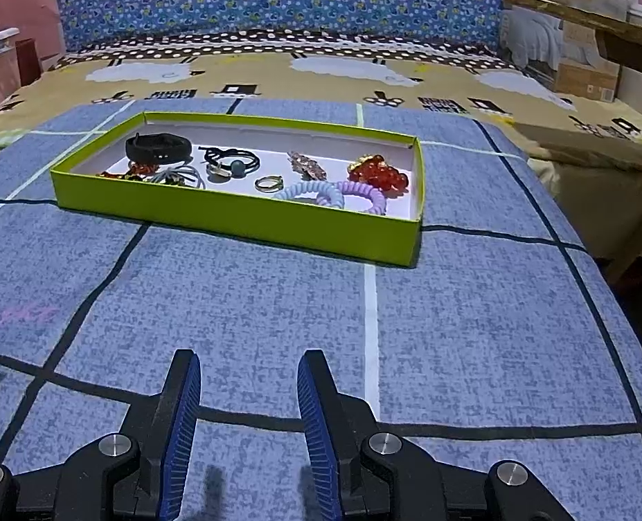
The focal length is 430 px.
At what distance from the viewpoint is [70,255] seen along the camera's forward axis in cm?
24.9

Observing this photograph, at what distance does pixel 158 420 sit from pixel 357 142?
13.21 inches

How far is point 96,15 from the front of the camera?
1236mm

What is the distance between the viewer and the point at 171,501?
6.6 cm

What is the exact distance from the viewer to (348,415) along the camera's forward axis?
8.8 centimetres

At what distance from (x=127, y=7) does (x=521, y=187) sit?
1501 millimetres

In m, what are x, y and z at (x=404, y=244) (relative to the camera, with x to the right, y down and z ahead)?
(0.051, -0.009, 0.256)

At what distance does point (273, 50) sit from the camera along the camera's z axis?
46.71 inches

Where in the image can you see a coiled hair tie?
[336, 195]

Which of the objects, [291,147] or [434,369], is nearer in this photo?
[434,369]

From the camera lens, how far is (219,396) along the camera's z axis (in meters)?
0.179

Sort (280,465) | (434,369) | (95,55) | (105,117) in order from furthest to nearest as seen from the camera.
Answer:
(95,55) → (105,117) → (434,369) → (280,465)

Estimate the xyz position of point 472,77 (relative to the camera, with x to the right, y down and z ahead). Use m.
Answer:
(0.454, -0.515, 1.094)

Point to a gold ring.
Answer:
(267, 184)

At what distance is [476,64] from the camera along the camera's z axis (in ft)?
4.100

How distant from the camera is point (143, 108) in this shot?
1.652 feet

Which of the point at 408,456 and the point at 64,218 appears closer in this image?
the point at 408,456

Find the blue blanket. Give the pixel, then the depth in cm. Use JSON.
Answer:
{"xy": [491, 331], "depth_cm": 22.3}

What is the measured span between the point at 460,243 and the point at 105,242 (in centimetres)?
24.6

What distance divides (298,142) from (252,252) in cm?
16.1
